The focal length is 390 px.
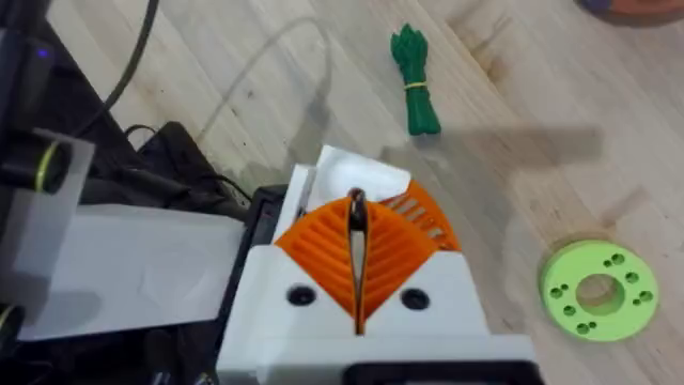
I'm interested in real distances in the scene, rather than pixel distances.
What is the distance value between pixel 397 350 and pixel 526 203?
312mm

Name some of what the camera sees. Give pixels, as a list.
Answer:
- screw [356, 214]

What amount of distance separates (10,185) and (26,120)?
2.2cm

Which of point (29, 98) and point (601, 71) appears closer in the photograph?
point (29, 98)

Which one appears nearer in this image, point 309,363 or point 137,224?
point 309,363

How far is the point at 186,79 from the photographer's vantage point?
17.39 inches

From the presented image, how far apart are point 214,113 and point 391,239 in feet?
1.150

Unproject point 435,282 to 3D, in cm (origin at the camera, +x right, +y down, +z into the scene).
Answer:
(2.7, 3.0, 12.1)

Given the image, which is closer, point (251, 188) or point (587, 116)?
point (587, 116)

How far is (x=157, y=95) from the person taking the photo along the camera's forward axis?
1.488 ft

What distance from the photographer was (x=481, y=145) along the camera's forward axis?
1.208 ft

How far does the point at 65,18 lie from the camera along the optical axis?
18.65 inches

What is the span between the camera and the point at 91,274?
0.165 meters

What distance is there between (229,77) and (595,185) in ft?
1.241

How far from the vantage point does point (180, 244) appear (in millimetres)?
194

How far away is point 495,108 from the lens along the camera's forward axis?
1.186 feet

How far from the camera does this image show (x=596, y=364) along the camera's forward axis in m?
0.364

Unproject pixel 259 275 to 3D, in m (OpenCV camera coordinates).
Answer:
(-0.027, 0.028, 0.122)
